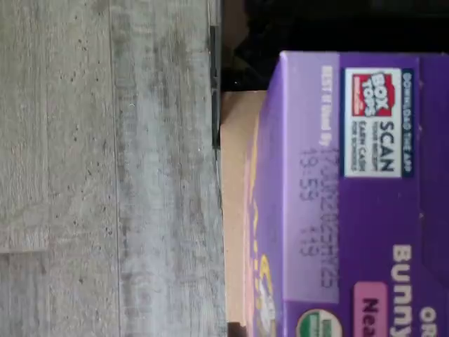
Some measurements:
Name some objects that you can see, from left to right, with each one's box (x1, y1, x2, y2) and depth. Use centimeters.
- brown cardboard box: [220, 91, 265, 336]; 30.0 cm
- purple snack box: [245, 52, 449, 337]; 9.5 cm

